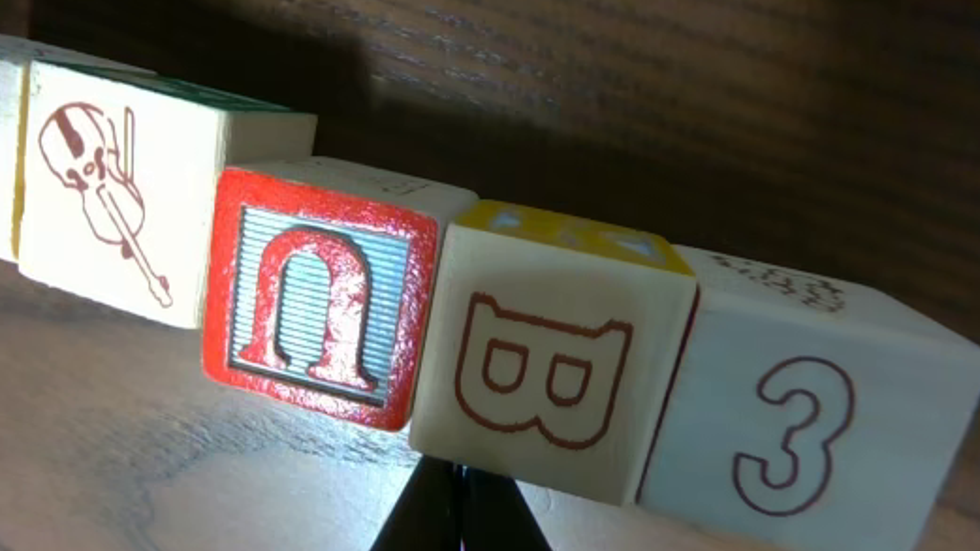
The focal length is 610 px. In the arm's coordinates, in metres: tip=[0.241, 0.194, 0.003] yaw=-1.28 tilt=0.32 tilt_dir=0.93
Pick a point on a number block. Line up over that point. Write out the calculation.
Number block: at (828, 388)
Where the gripper would land: (466, 444)
Gap right in the image ≈ 0.046 m
Gap up in the image ≈ 0.026 m
Image right, in the arm's axes = (cos(yaw), sin(yaw)) = (cos(-1.28), sin(-1.28)) = (0.287, -0.958)
Image up, in the arm's axes = (-sin(yaw), cos(yaw)) = (0.958, 0.287)
Move = gap right · image right + gap up · image up = 0.046 · (0.287, -0.958) + 0.026 · (0.958, 0.287) = (0.038, -0.037) m
New position = tip + move = (0.241, 0.194) + (0.038, -0.037) = (0.279, 0.157) m
Distance to move = √(0.038² + (-0.037)²) = 0.053 m
Lined up before the move (within 0.02 m)? 0.053 ≥ 0.02, so no
